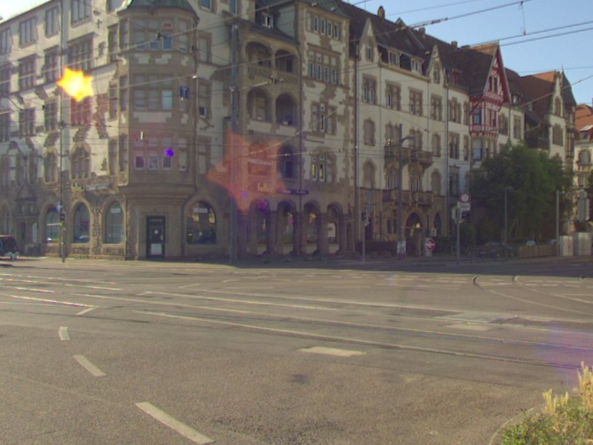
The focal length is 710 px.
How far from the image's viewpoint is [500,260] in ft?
145

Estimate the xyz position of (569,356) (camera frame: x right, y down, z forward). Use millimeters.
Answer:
(3531, 1686, 9112)

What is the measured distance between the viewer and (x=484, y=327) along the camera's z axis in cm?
1230

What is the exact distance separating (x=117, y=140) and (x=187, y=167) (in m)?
5.50

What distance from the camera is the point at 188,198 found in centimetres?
4490

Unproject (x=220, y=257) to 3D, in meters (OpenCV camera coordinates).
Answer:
(-5.03, 2.29, 47.77)

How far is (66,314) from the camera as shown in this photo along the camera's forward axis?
1478 cm

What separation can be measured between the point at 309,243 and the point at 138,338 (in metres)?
44.7

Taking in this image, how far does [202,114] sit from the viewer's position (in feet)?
162

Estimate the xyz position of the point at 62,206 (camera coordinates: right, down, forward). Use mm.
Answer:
(-16597, -1067, 51482)

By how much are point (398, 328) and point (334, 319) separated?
172cm

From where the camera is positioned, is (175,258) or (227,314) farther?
(175,258)

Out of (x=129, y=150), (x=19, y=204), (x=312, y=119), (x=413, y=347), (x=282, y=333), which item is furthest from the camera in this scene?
(x=19, y=204)

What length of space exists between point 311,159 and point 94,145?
14956 millimetres

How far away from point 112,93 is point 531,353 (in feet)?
139

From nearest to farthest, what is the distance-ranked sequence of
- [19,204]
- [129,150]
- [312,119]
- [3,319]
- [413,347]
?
[413,347]
[3,319]
[129,150]
[312,119]
[19,204]

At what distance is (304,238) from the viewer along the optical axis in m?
53.7

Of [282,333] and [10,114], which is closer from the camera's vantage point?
[282,333]

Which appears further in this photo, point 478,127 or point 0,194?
point 478,127

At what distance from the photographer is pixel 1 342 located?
1070cm

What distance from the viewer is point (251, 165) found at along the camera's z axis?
48.6m

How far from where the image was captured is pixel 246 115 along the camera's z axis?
49884mm

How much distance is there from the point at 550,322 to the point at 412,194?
51.7 metres
